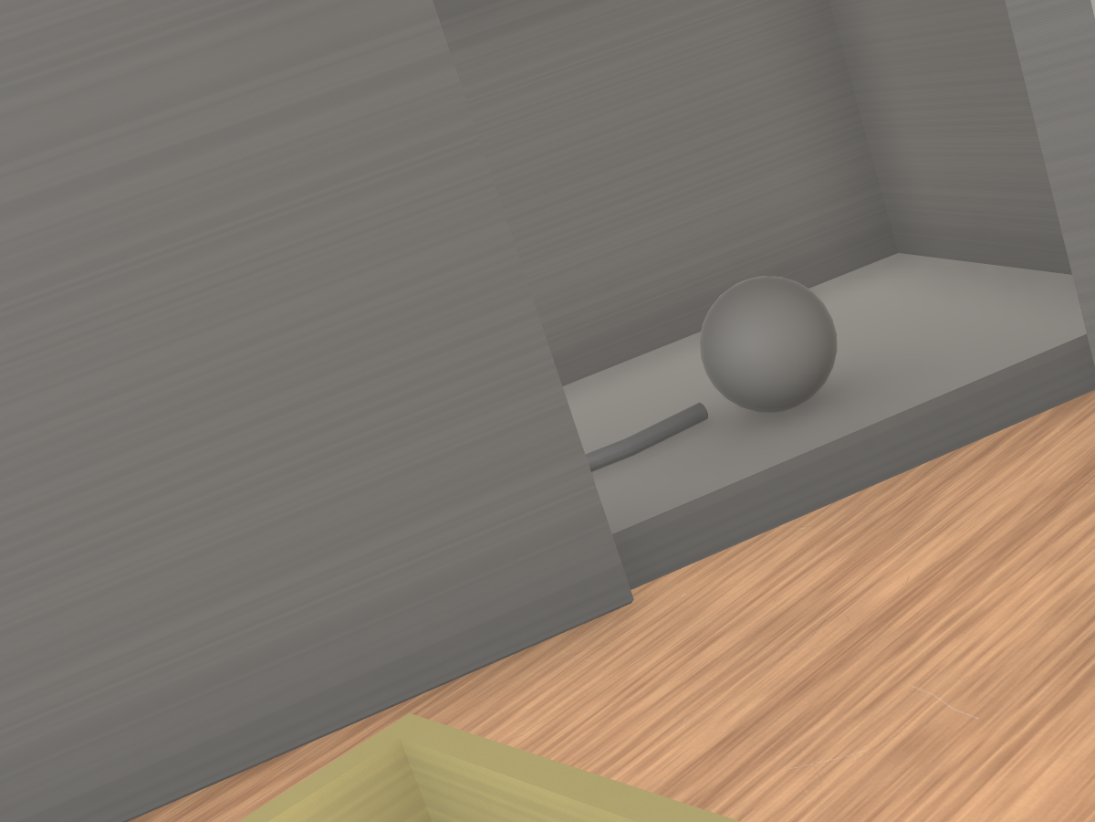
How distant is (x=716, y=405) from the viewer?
1.725ft

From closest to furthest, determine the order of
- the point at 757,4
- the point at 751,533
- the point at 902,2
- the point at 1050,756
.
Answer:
the point at 1050,756 → the point at 751,533 → the point at 902,2 → the point at 757,4

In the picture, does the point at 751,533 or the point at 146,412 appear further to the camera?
the point at 751,533

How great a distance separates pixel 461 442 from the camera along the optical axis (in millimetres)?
407

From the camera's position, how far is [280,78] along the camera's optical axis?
0.380 m

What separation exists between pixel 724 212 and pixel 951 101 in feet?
0.333

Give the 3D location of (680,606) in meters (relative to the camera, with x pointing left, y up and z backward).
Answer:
(-0.036, -0.052, -0.421)

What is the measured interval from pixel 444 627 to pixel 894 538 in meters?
0.122

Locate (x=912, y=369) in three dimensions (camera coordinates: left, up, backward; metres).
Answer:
(-0.115, 0.013, -0.494)

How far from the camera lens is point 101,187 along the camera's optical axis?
0.373 meters

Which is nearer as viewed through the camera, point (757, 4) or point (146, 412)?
point (146, 412)

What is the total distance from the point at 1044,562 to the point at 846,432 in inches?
3.64

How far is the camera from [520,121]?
60.0cm

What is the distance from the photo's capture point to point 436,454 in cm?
40.6

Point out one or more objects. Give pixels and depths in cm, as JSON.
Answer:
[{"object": "ball", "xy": [768, 343], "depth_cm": 47.3}]

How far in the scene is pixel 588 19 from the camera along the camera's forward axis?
60.1cm

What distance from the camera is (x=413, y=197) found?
394 millimetres

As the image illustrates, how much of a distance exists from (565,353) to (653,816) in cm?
37.5
